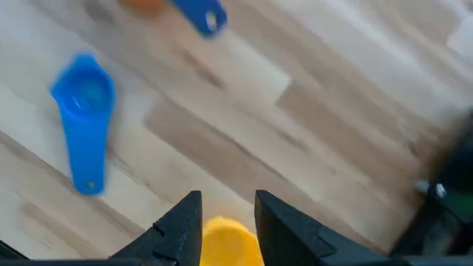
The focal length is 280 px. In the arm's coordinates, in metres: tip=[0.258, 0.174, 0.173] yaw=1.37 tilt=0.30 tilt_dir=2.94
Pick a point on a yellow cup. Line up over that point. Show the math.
Yellow cup: at (227, 257)
Spot straight below the gripper: (215, 160)
Error right in the picture ≈ 0.013 m
Error up in the picture ≈ -0.101 m
Picture right, in the arm's axes = (cos(yaw), sin(yaw)) = (cos(1.37), sin(1.37)) = (0.199, 0.980)
Picture up, in the arm's axes = (-sin(yaw), cos(yaw)) = (-0.980, 0.199)
Move = error right × picture right + error up × picture up = 0.013 × (0.199, 0.980) + (-0.101) × (-0.980, 0.199) = (0.102, -0.007) m
Goal = tip + move = (0.258, 0.174) + (0.102, -0.007) = (0.360, 0.167) m
Length of the move = √(0.102² + (-0.007)²) = 0.102 m
Lined up before moving (within 0.02 m)? 0.102 ≥ 0.02, so no
